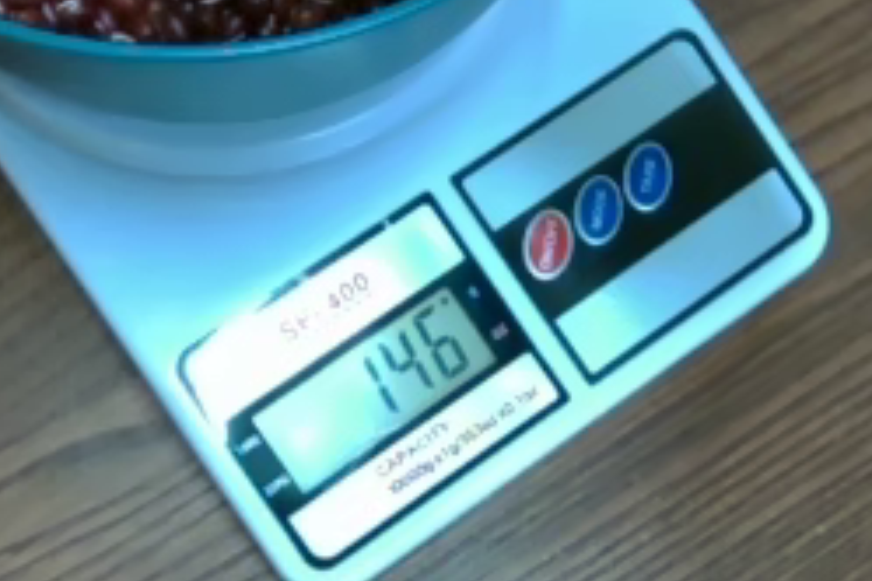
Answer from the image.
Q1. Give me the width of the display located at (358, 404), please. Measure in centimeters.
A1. 2.0 cm

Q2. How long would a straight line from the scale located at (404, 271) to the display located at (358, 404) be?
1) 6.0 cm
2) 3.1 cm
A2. 2)

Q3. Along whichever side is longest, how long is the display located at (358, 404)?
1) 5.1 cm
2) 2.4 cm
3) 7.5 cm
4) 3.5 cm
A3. 1)

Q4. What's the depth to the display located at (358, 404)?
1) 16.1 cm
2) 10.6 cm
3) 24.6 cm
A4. 3)

